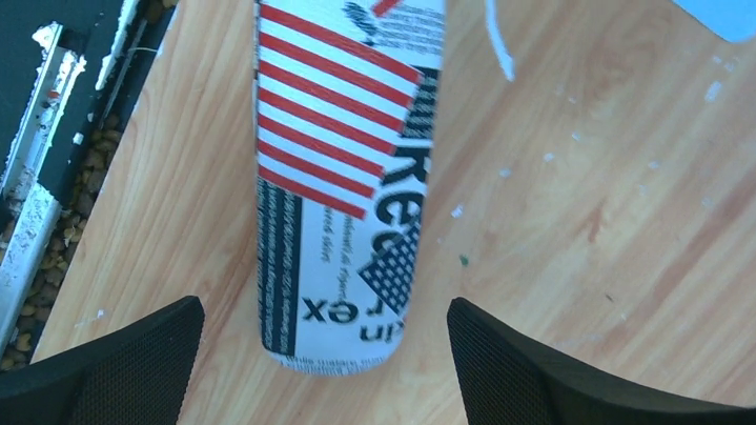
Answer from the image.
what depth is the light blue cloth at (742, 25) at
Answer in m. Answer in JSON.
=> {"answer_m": 0.191}
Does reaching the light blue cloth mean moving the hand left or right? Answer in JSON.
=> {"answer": "right"}
